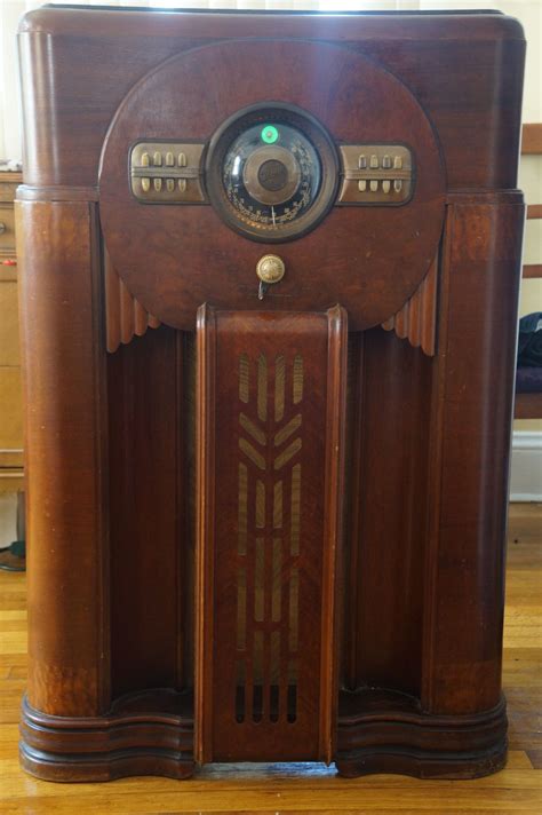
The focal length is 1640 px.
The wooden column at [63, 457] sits 2254mm from the camera.
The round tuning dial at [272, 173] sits 2173mm from the camera.
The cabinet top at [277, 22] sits 2163mm from the camera.
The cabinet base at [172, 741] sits 2326mm from the camera.
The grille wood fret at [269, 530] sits 2230mm from the camera.
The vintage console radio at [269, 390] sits 2192mm from the camera.
